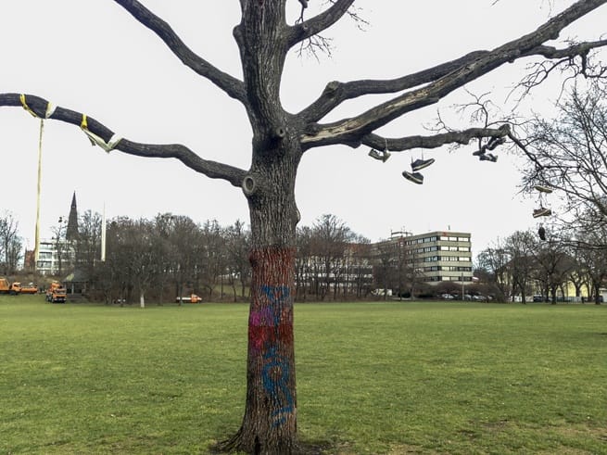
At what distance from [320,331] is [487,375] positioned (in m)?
11.4

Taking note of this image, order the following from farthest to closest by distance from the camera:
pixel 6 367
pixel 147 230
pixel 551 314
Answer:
pixel 147 230 > pixel 551 314 > pixel 6 367

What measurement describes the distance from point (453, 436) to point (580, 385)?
4.82 m

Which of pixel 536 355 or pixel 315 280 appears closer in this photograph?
pixel 536 355

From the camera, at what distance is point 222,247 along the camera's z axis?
68.9 metres

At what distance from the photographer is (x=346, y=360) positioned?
42.4 feet

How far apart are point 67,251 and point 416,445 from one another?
229 feet

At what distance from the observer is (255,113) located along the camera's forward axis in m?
5.07

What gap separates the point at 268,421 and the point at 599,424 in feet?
15.6

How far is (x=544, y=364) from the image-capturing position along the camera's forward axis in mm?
12094

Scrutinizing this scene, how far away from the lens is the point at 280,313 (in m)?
5.04

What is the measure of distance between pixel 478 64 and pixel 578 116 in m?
15.4

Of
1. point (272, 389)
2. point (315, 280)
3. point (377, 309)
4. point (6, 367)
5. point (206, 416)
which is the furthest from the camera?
point (315, 280)

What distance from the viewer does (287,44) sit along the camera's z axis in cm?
538

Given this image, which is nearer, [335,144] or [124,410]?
[335,144]

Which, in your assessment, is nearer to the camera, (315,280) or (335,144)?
(335,144)

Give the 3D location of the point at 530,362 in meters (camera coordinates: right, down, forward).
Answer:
(5.67, 3.38, 12.42)

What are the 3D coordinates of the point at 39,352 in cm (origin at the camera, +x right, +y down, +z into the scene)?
(-775, 367, 1459)

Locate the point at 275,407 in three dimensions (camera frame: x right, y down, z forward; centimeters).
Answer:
(-28, 182, 504)

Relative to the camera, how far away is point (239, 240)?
231ft

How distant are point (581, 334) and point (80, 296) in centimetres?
5720

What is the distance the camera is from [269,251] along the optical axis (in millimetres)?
5152

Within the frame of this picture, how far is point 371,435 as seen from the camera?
6277mm
